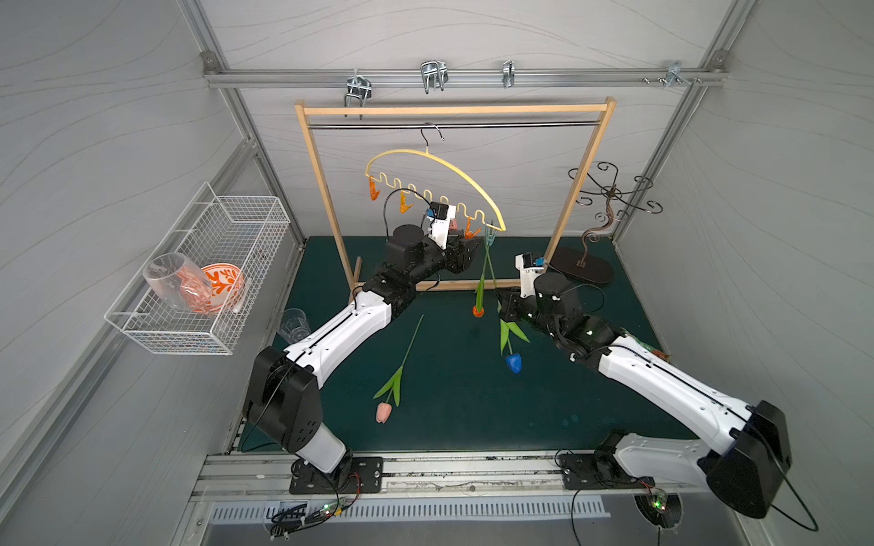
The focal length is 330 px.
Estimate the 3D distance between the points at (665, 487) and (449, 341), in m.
0.598
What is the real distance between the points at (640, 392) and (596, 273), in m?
0.672
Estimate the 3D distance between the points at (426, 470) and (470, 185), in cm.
64.8
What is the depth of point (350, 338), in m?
0.510
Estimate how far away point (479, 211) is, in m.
0.745
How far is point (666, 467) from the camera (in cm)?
54.4
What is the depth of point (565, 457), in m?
0.772
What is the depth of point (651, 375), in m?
0.488
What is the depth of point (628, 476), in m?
0.634
